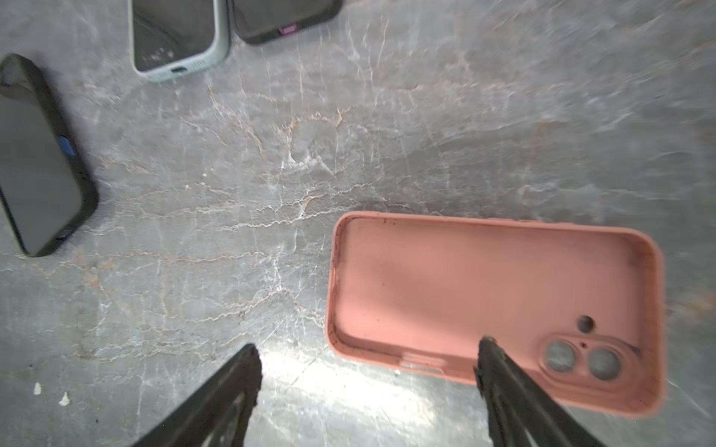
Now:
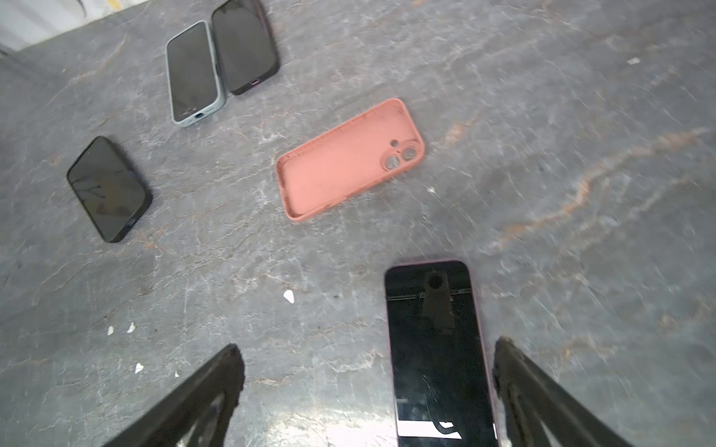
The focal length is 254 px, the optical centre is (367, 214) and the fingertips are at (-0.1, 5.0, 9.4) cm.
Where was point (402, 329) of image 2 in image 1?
out of view
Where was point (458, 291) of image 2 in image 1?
out of view
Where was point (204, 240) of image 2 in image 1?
[174, 311]
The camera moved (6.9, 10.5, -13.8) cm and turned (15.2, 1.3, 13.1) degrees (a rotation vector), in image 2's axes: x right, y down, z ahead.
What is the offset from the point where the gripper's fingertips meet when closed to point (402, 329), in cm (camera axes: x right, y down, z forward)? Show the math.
Match in image 1: out of view, so can't triangulate
Depth ≈ 20.2 cm
Right of the camera ≈ 2.8 cm
Down from the camera ≈ 8.6 cm
From the fingertips = (right, down, depth) − fingertips = (2.8, 8.6, 20.2) − (-0.1, 5.0, 9.4) = (2.9, 3.6, 10.8) cm
If I closed now, would that point be between the fingertips? no
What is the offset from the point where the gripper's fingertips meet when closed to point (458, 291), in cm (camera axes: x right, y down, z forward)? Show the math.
Match in image 1: out of view, so can't triangulate
Depth ≈ 19.9 cm
Right of the camera ≈ 7.1 cm
Down from the camera ≈ 5.7 cm
From the fingertips = (right, down, depth) − fingertips = (7.1, 5.7, 19.9) − (-0.1, 5.0, 9.4) = (7.2, 0.7, 10.5) cm
If I closed now, would that point be between the fingertips? no
